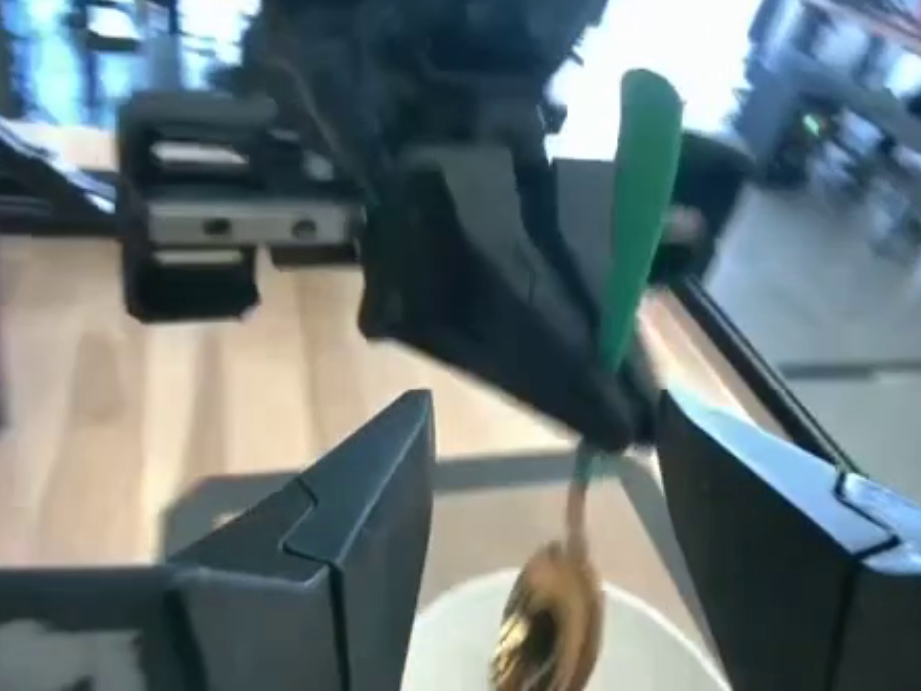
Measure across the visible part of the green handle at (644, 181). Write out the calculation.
True span: about 5.7 cm
Endpoints: (627, 352), (656, 73)
Span in pixels = sqrt((656 - 627)^2 + (352 - 73)^2) = 281 px
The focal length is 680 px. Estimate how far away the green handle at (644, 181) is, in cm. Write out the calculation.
Distance = focal length * true span / span in pixels = 680 * 5.7 / 281 = 13.8 cm
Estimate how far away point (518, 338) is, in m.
0.151
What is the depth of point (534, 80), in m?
0.195
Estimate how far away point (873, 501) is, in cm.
6.8
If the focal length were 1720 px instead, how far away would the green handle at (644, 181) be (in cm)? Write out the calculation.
Distance = focal length * true span / span in pixels = 1720 * 5.7 / 281 = 34.9 cm
